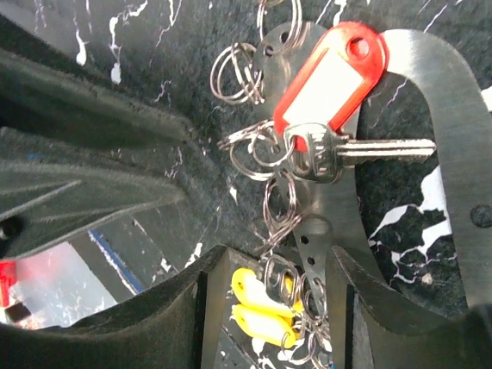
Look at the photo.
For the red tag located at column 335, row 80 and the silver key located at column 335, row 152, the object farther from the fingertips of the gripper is the red tag.
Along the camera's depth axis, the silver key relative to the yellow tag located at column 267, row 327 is closer.
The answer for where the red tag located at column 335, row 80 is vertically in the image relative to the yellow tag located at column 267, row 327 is up.
